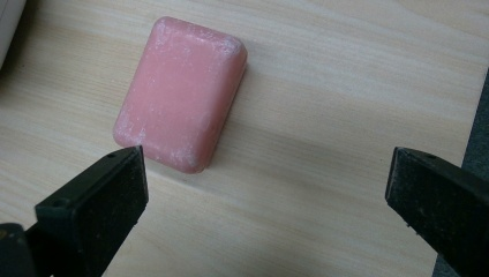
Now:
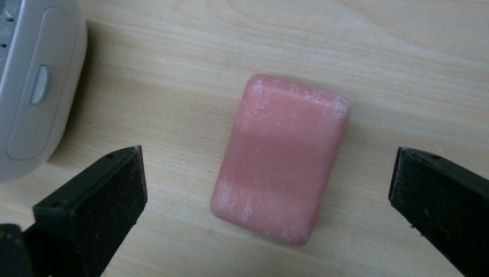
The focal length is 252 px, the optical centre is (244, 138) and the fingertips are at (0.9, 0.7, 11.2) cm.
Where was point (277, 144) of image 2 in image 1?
[172, 76]
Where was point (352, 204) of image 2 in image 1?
[252, 147]
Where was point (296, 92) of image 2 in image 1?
[193, 31]
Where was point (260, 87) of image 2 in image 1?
[162, 25]
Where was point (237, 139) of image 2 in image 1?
[139, 71]
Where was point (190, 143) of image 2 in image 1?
[114, 87]
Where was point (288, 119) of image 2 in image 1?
[183, 54]
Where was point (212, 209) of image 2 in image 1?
[113, 135]
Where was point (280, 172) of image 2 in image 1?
[172, 101]
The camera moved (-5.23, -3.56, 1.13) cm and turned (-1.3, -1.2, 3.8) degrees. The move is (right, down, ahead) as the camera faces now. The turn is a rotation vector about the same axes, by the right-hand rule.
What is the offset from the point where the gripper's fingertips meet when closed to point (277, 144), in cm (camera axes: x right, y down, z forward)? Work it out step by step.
Same point in image 1: (172, 76)
Lens distortion: small
Without the rotation = (172, 76) rotated by (1.3, 1.2, -3.8) degrees = (173, 75)
Parallax in x = 173 - 277 = -104 px
Pixels from centre = 173 - 244 = -71 px
Depth = (focal length * move right - pixels from centre * move ahead) / parallax = (252 * (-5.23) - (-71) * 1.13) / (-104) = (-1317.96 - (-80.23)) / (-104) = -1237.73 / (-104) = 11.9 cm
Right of the camera = (x - centre x) * depth / focal length = (277 - 244) * 11.9 / 252 = 1.6 cm
Down from the camera = (y - centre y) * depth / focal length = (144 - 138) * 11.9 / 252 = 0.3 cm
Offset = (right, down, depth) - fingertips = (1.6, 0.3, 11.9) - (0.9, 0.7, 11.2) = (0.7, -0.4, 0.7) cm
Between the fingers? maybe
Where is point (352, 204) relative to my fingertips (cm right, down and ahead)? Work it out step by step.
Same point in image 1: (252, 147)
Lens distortion: small
Without the rotation = (252, 147) rotated by (1.3, 1.2, -3.8) degrees = (258, 141)
Parallax in x = 258 - 352 = -94 px
Pixels from centre = 258 - 244 = 14 px
Depth = (focal length * move right - pixels from centre * move ahead) / parallax = (252 * (-5.23) - 14 * 1.13) / (-94) = (-1317.96 - 15.82) / (-94) = -1333.78 / (-94) = 14.2 cm
Right of the camera = (x - centre x) * depth / focal length = (352 - 244) * 14.2 / 252 = 6.1 cm
Down from the camera = (y - centre y) * depth / focal length = (204 - 138) * 14.2 / 252 = 3.7 cm
Offset = (right, down, depth) - fingertips = (6.1, 3.7, 14.2) - (0.9, 0.7, 11.2) = (5.2, 3.0, 3.0) cm
Between the fingers? no
